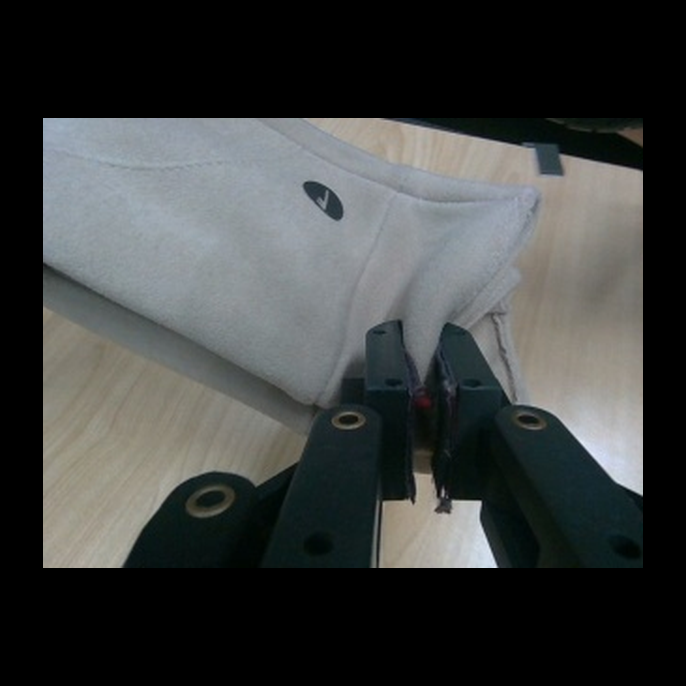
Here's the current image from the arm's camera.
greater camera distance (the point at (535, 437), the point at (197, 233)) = point at (197, 233)
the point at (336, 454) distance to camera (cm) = 6.4
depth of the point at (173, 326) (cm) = 10.6
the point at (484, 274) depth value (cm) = 11.4
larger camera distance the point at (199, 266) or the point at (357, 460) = point at (199, 266)
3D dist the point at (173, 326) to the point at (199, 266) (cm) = 1.8
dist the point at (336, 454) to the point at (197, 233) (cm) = 8.3
